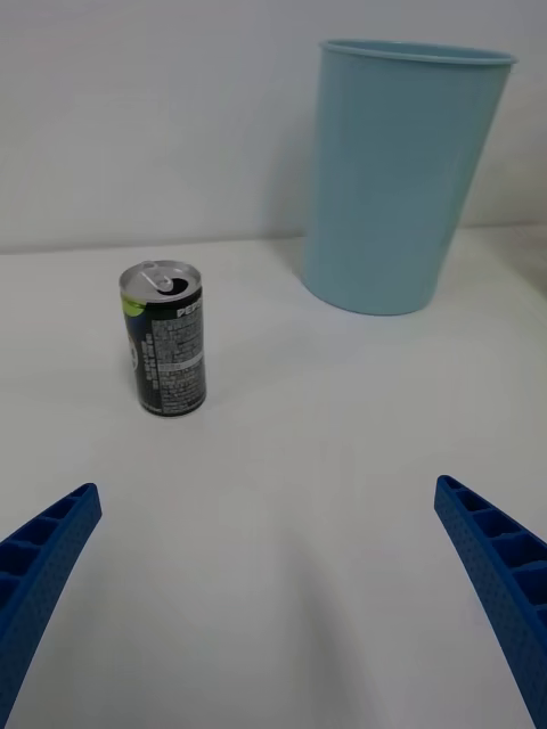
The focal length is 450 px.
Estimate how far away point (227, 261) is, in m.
0.542
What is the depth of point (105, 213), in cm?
52.6
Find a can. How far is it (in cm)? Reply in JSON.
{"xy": [402, 171], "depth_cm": 37.4}
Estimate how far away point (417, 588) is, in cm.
23.8
